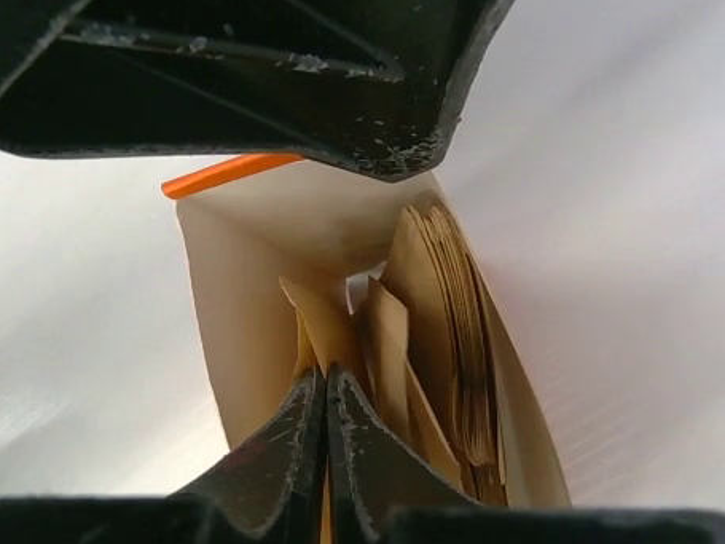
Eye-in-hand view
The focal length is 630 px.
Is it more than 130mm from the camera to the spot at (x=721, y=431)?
Yes.
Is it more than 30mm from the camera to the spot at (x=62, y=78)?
Yes.
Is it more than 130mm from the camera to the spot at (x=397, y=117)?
No.
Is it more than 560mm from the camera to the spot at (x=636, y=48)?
No.
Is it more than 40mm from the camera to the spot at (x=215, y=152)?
Yes.
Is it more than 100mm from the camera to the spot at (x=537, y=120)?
Yes.
